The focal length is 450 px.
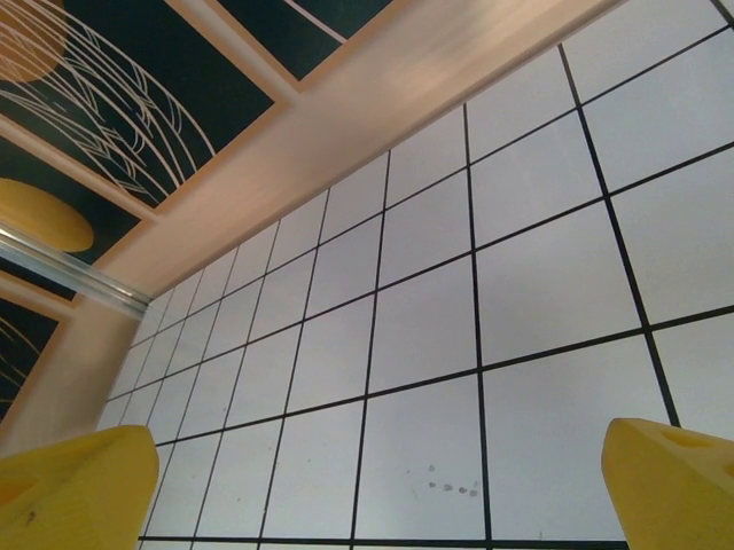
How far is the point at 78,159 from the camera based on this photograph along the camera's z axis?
25.44 inches

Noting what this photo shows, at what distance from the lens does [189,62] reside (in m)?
0.509

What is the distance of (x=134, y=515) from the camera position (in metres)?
0.085

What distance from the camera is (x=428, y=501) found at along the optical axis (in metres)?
0.274

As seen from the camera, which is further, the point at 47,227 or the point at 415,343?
the point at 47,227

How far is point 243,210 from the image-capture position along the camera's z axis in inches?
26.89

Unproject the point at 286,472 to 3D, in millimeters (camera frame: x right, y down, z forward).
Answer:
(-66, 159, 373)

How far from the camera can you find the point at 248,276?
0.619 metres

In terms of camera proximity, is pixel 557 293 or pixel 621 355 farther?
pixel 557 293

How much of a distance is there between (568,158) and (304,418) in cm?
29.7

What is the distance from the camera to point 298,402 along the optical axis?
408 millimetres

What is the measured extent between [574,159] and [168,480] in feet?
1.671

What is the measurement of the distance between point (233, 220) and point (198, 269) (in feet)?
0.448

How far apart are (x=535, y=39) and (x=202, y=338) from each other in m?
0.534

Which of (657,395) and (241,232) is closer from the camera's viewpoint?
(657,395)

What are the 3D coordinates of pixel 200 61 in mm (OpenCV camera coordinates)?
(-188, -246, 506)

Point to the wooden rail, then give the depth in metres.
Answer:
(379, 109), 0.523 metres

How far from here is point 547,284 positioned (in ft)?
0.962
